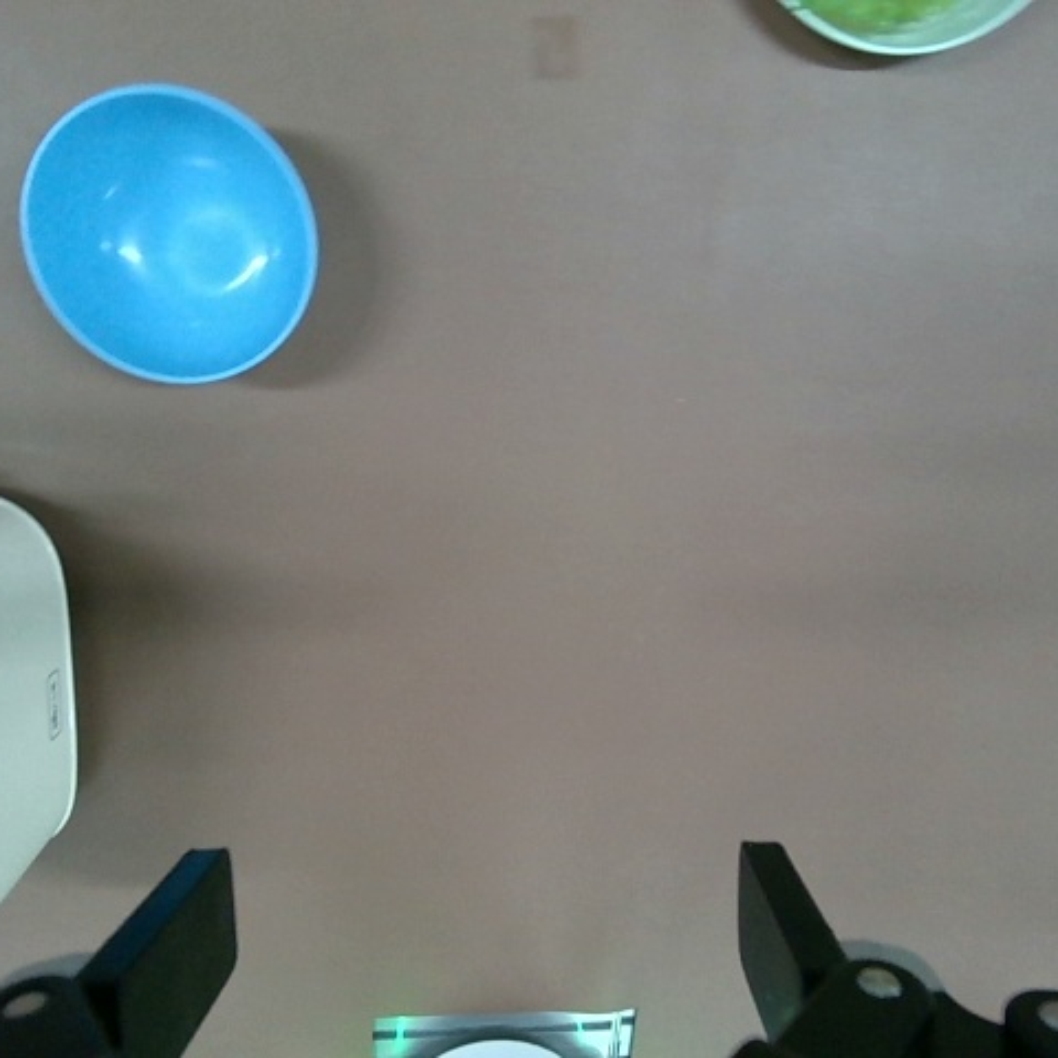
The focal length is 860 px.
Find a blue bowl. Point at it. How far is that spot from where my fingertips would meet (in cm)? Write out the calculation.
Where the fingertips would meet: pixel (491, 861), depth ≈ 16.4 cm
Blue bowl: pixel (168, 225), depth ≈ 44.0 cm
Forward = object depth − fingertip depth = 44.0 − 16.4 = 27.6 cm
Right of the fingertips ≈ -18.5 cm
Down from the fingertips ≈ -22.4 cm
Straight-line distance = √(forward² + right² + down²) = √(27.6² + (-18.5)² + (-22.4)²) = 40.1 cm
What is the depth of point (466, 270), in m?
0.472
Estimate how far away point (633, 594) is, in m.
0.538
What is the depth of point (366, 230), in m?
0.461
